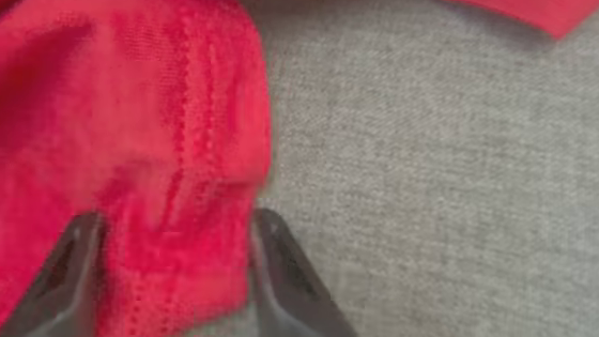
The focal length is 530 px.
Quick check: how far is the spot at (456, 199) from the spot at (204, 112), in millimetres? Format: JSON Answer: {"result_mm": 52}
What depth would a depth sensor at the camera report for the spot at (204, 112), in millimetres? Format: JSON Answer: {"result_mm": 108}
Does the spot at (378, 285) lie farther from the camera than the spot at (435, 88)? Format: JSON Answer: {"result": false}
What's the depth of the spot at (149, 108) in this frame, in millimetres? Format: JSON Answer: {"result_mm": 107}
